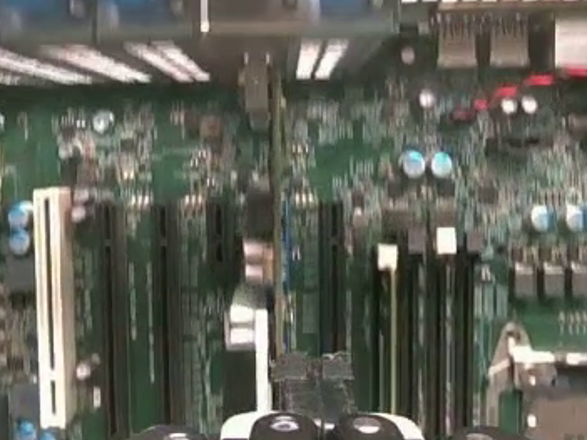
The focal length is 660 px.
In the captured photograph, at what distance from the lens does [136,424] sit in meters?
0.252

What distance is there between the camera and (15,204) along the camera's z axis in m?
0.238

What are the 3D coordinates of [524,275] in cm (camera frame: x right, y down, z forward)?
(8.3, 2.0, 24.1)

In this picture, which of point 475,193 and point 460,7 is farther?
point 475,193

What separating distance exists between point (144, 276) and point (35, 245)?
0.133ft

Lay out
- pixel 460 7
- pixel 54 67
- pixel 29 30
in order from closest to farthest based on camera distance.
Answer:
pixel 29 30, pixel 54 67, pixel 460 7

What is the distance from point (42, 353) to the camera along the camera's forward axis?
0.237 meters

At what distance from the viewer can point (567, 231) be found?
245 mm

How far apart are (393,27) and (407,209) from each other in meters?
0.114

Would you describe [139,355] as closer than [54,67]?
No

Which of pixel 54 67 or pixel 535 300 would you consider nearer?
pixel 54 67

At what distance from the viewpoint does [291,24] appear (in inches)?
5.19

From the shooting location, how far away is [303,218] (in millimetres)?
245

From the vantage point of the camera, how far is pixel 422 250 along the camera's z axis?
0.227 meters

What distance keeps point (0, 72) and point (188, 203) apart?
81mm

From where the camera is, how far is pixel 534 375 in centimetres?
24.7

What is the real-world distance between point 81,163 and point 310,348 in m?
0.110

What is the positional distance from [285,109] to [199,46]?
3.64 inches

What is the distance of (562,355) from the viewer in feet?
0.813

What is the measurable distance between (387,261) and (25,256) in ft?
0.430

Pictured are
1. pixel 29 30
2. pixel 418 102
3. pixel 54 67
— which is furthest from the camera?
pixel 418 102

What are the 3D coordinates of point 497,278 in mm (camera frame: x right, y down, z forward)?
(75, 21, 248)

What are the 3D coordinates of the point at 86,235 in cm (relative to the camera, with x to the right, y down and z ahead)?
(-7.7, 0.6, 24.4)
